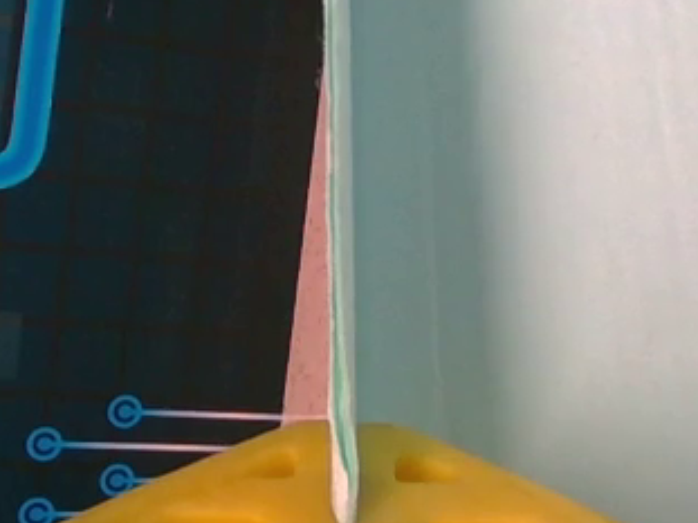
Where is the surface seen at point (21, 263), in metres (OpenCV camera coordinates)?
(-0.167, 0.001, 0.446)

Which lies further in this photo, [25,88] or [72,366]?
[72,366]

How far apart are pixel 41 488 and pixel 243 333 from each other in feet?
0.425

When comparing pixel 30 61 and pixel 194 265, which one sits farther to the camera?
pixel 194 265

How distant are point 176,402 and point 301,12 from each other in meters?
0.222

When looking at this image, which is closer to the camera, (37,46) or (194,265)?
(37,46)

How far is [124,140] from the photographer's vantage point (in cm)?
45.2

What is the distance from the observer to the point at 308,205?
1.575ft

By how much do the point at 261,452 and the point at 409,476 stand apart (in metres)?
0.014

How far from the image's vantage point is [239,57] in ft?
1.515

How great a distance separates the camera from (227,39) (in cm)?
45.9

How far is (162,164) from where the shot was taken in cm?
45.9

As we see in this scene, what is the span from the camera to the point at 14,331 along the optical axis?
45.0 centimetres

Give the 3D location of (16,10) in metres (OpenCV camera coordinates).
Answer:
(-0.168, -0.127, 0.426)

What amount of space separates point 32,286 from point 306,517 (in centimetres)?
40.8

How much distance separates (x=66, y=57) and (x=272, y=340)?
187 millimetres

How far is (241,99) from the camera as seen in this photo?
1.528 ft

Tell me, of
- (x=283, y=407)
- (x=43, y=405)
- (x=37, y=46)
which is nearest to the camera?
(x=37, y=46)

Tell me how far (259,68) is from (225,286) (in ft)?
0.392

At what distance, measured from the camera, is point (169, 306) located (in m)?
0.472

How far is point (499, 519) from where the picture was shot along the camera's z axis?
0.074 m

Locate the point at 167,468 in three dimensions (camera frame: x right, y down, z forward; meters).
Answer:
(-0.098, 0.109, 0.485)

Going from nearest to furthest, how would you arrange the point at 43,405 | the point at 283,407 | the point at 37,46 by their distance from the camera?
1. the point at 37,46
2. the point at 43,405
3. the point at 283,407
